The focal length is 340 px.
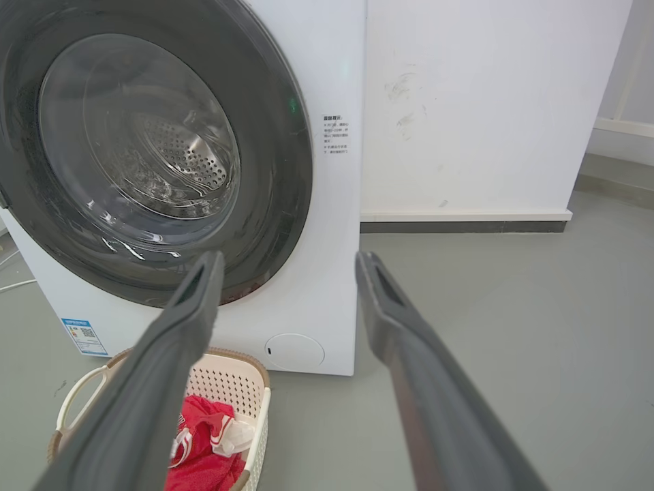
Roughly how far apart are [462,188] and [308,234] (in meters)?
0.757

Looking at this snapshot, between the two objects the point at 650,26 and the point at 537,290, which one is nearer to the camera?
the point at 537,290

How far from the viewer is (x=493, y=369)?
2.418ft

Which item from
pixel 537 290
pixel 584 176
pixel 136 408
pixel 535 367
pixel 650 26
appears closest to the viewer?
pixel 136 408

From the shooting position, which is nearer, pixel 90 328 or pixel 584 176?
pixel 90 328

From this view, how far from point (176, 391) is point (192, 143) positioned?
479 mm

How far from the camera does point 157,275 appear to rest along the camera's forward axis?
0.530 meters

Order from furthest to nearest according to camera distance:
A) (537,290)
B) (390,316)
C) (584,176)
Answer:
(584,176) → (537,290) → (390,316)

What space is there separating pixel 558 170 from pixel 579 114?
0.513 ft

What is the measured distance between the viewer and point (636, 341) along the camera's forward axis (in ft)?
2.590

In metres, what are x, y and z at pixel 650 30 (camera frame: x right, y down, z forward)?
(1.015, -0.675, 1.125)

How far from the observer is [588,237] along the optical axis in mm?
1142

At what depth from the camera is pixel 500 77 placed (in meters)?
0.928

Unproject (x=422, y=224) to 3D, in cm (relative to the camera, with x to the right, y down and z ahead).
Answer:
(30.8, -6.9, 117.2)

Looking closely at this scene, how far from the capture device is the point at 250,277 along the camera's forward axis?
49.7 centimetres

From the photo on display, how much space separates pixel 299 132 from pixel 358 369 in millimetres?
538

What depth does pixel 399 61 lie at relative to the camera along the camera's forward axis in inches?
36.02

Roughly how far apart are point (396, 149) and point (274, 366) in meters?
0.715

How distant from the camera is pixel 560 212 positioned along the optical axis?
1.130 meters

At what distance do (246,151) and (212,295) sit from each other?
350mm

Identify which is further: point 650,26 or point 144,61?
point 650,26

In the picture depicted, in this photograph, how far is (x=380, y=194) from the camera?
1123mm

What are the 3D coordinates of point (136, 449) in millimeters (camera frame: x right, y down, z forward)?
(-34, 37, 57)
